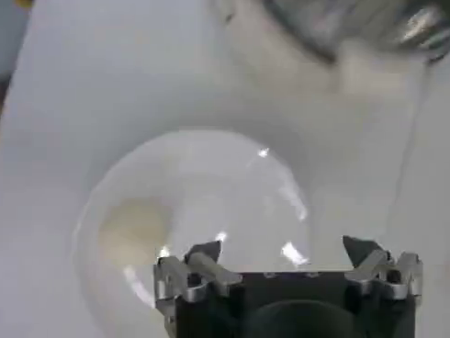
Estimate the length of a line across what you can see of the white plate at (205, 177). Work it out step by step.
True span: about 29.8 cm
Edge pixels: (79, 279), (289, 171)
Span in the image = sqrt((289 - 79)^2 + (279 - 171)^2) = 236 px
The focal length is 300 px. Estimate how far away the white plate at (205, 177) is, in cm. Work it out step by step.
Depth = focal length * true span / span in the image = 300 * 29.8 / 236 = 37.9 cm
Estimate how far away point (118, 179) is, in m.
0.36
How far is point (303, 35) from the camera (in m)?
0.29
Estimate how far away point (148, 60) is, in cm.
38.1
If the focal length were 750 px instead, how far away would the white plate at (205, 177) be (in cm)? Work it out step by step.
Depth = focal length * true span / span in the image = 750 * 29.8 / 236 = 94.7 cm
